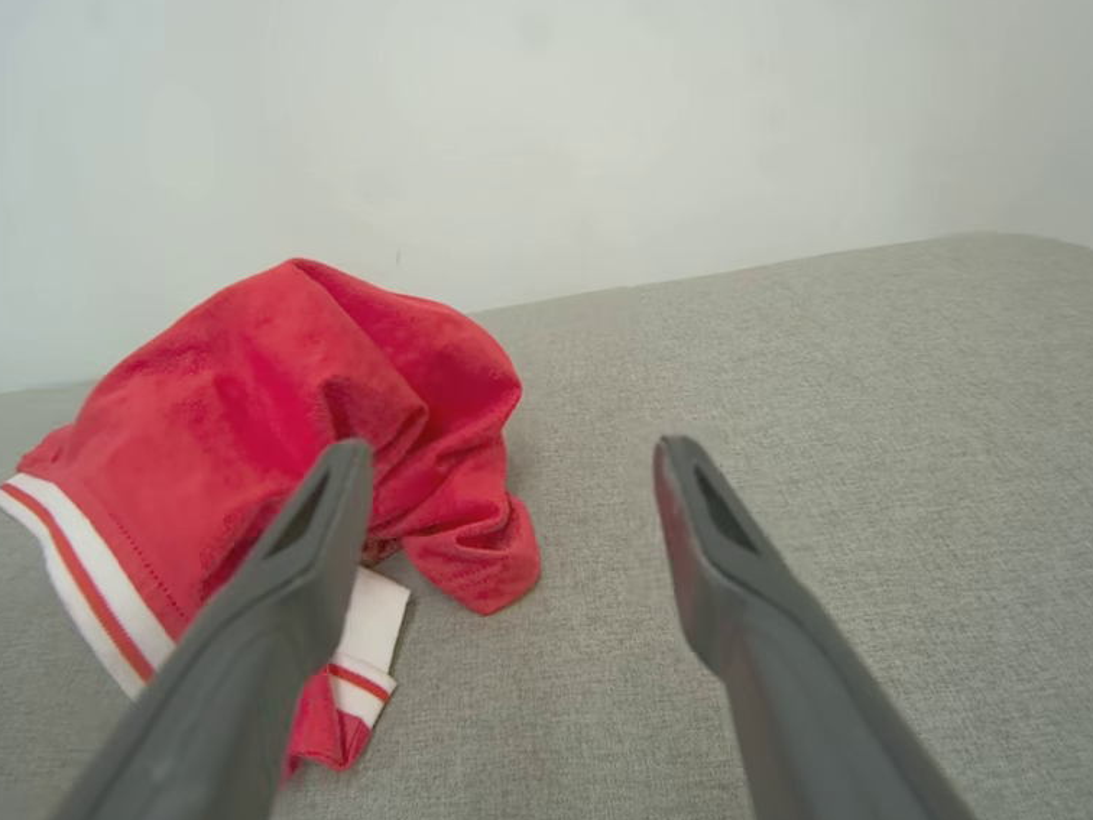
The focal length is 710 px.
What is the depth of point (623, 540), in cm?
27.4
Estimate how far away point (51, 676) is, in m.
0.266
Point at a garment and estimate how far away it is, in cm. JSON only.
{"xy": [307, 362], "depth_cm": 21.8}
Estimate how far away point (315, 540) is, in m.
0.087
